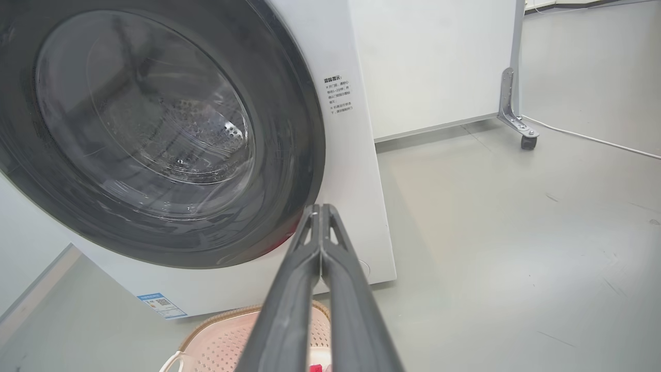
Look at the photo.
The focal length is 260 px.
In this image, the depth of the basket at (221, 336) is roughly 19in.
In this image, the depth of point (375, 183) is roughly 17in.
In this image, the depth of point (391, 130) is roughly 40in.
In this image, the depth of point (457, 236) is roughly 26in.
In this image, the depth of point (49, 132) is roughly 14in.
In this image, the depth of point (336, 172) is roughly 16in.
